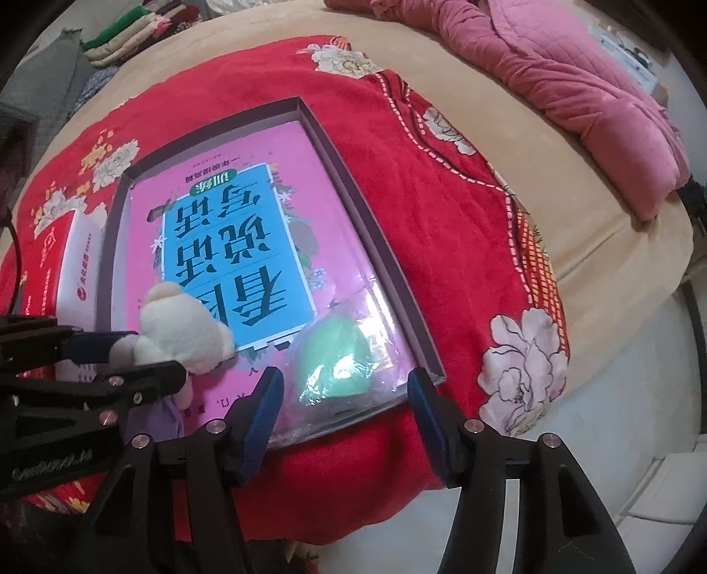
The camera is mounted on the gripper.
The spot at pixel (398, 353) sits 17 cm from the camera.
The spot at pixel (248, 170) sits 23 cm from the camera.
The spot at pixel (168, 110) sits 30 cm from the camera.
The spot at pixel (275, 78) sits 28 cm from the camera.
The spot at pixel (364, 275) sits 19 cm from the camera.
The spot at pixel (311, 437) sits 12 cm from the camera.
